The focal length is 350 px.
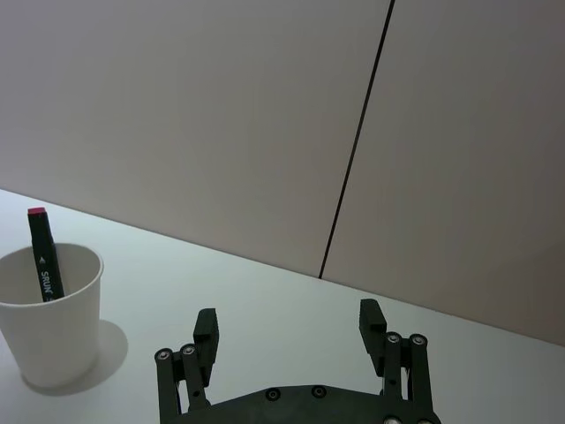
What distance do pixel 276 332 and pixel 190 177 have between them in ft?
0.82

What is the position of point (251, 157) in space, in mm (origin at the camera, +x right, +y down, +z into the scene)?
(-40, -75, 476)

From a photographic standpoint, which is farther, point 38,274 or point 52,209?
point 52,209

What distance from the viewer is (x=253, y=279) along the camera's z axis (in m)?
0.51

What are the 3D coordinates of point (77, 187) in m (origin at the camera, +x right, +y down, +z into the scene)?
(-0.332, -0.040, 0.565)

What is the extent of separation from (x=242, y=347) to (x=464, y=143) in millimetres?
349

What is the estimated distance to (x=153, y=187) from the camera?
53.3 centimetres

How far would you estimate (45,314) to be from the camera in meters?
0.27

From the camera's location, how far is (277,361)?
39.0 centimetres

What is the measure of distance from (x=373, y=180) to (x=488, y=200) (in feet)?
0.46

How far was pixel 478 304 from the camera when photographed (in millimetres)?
485

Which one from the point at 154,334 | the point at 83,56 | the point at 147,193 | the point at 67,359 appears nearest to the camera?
the point at 67,359

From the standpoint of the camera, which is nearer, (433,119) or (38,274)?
(38,274)

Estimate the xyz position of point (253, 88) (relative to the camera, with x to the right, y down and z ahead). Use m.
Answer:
(-0.033, -0.155, 0.436)

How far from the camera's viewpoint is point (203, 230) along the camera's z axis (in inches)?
21.52

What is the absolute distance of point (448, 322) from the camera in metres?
0.49

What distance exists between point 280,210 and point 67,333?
29.5 cm

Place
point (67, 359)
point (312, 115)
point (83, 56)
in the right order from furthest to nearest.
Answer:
point (83, 56), point (312, 115), point (67, 359)

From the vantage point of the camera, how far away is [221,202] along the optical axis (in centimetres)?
51.7

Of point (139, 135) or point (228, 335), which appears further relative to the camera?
point (139, 135)

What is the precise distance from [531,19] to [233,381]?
468 millimetres

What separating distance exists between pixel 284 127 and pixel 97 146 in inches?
11.51

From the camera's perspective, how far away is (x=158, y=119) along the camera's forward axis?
0.48 metres
